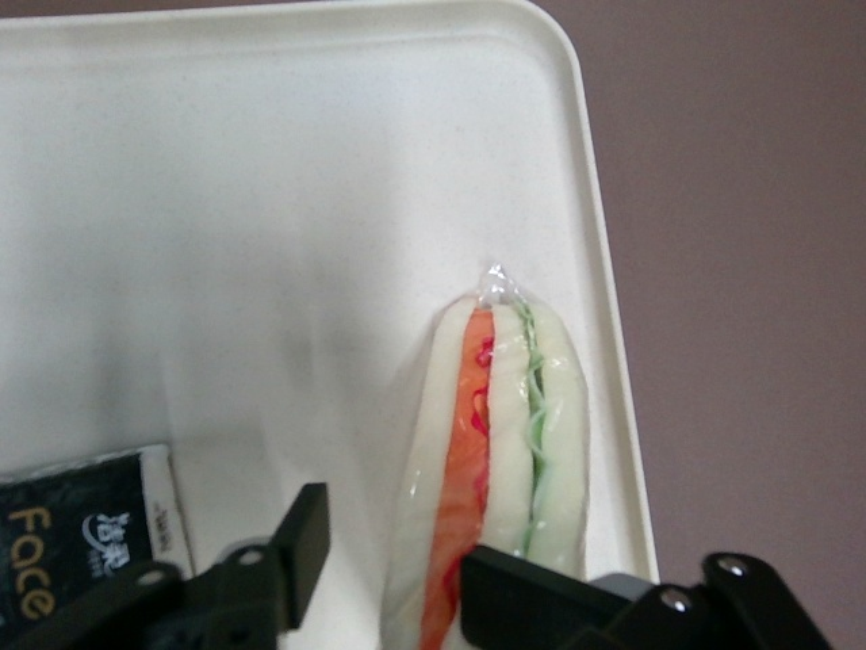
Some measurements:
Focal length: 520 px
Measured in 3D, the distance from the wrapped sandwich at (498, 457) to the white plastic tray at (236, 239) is 124 mm.
